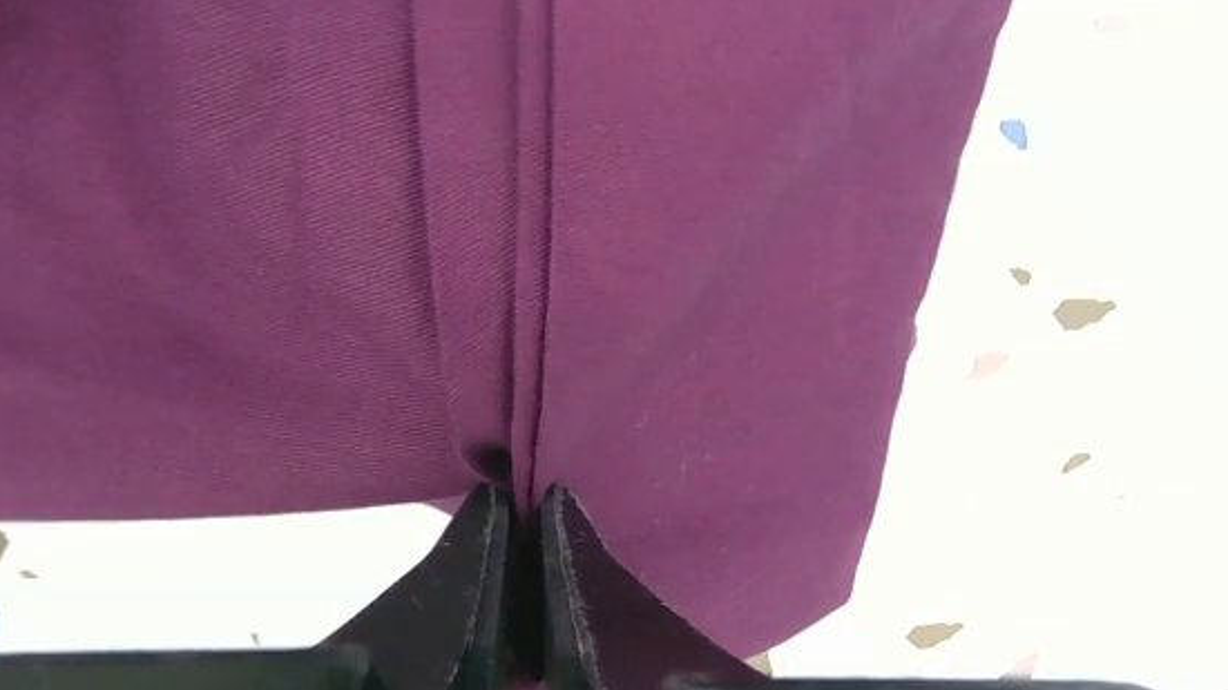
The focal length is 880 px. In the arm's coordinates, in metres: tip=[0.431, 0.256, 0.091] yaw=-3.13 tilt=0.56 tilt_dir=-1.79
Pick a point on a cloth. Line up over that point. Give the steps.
Cloth: at (275, 179)
Where the gripper would land: (512, 462)
Offset right in the image: about -0.041 m
Offset up in the image: about 0.051 m
Image right, in the arm's axes = (cos(yaw), sin(yaw)) = (cos(-3.13), sin(-3.13)) = (-1.000, -0.012)
Image up, in the arm's axes = (-sin(yaw), cos(yaw)) = (0.012, -1.000)
Move = offset right * image right + offset up * image up = -0.041 * (-1.000, -0.012) + 0.051 * (0.012, -1.000) = (0.042, -0.051) m
Target = tip + move = (0.431, 0.256) + (0.042, -0.051) = (0.473, 0.205) m
Length of the move = sqrt(0.042^2 + (-0.051)^2) = 0.066 m
Lined up already (within 0.02 m)? 0.066 >= 0.02, so no
